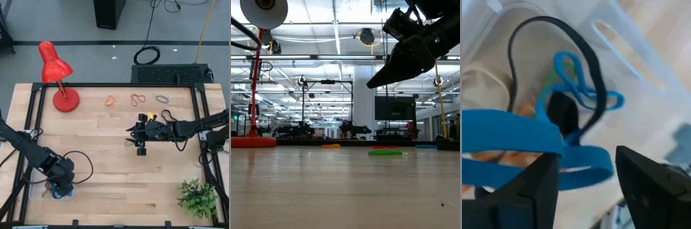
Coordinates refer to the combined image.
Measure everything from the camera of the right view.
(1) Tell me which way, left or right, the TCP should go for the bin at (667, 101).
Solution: right
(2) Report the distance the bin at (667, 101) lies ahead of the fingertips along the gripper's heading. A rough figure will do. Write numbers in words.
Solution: ninety-seven millimetres
